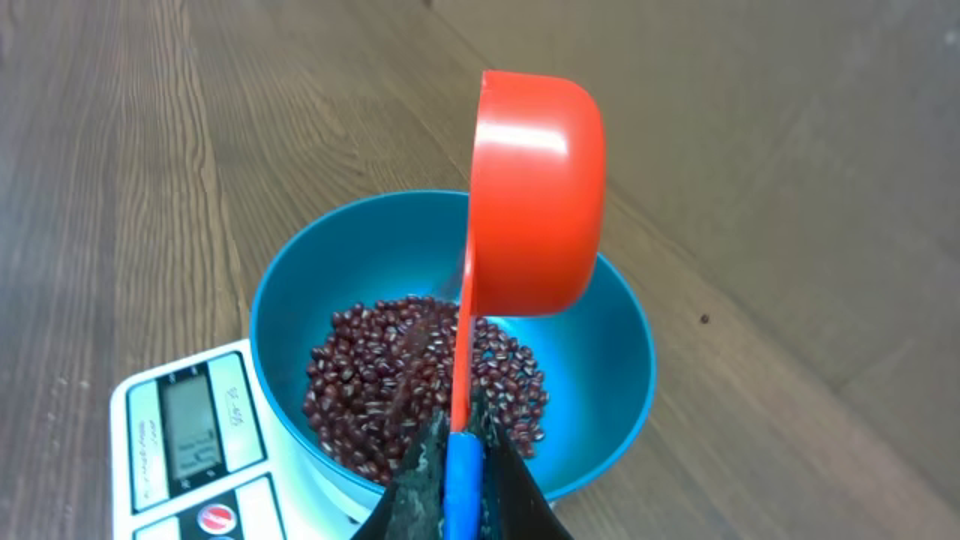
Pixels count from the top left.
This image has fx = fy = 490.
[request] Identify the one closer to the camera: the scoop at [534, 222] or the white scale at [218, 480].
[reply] The scoop sits closer.
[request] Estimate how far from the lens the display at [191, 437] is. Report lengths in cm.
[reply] Somewhere near 23.1 cm.
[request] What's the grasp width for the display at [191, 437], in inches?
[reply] 0.9 in, roughly.
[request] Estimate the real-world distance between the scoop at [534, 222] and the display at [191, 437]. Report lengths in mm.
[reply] 217 mm or so.
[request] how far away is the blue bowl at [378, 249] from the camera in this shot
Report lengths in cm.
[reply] 26.7 cm.
